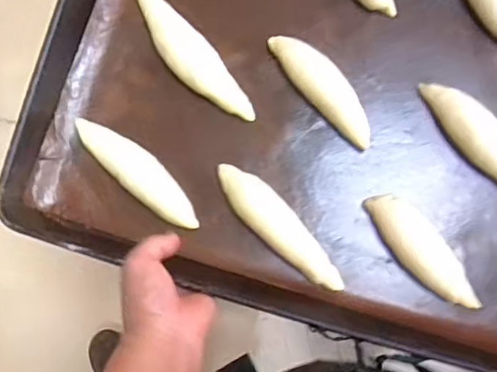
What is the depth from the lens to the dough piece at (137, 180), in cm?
49.9
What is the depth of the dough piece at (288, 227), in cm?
49.6
